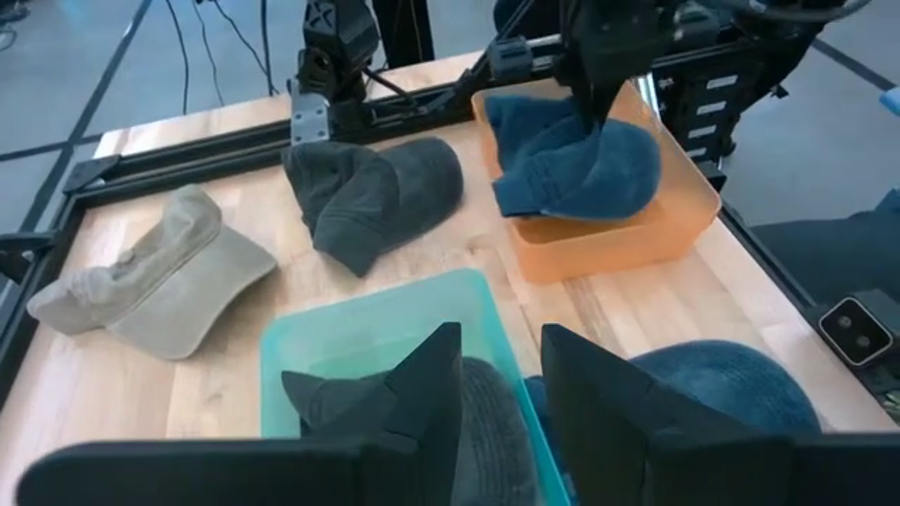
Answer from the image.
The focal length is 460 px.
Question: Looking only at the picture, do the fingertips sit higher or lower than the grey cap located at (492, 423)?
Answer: Higher

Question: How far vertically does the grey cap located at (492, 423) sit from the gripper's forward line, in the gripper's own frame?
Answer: Down by 166 mm

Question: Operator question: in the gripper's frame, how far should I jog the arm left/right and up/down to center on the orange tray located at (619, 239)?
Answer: Right by 139 mm, then down by 70 mm

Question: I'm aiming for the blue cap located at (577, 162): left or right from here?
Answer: Right

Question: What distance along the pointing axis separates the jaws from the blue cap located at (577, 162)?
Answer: 303 mm

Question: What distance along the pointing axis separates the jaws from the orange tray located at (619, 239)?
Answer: 297 mm

